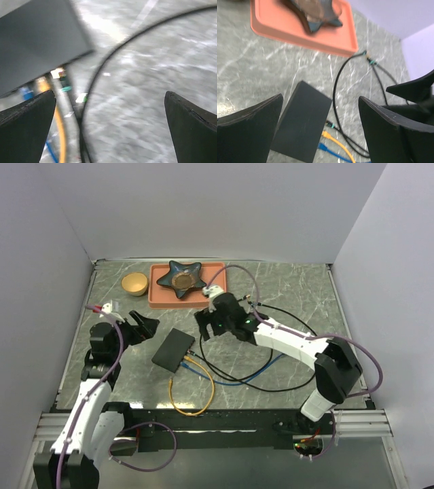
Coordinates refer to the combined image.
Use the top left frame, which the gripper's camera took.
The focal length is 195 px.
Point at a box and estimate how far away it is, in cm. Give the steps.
Pixel: (28, 48)
Edges: (13, 10), (44, 73)
Apparent span = √((44 − 13)² + (73 − 10)²) = 70 px
Actual span ≈ 9.8 cm
Distance = focal length × actual span ÷ apparent span = 195 × 9.8 ÷ 70 = 27.3 cm
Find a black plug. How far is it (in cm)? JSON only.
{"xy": [60, 76], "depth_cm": 27.2}
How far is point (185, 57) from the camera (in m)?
0.269
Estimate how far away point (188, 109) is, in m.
0.106
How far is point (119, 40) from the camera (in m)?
0.278
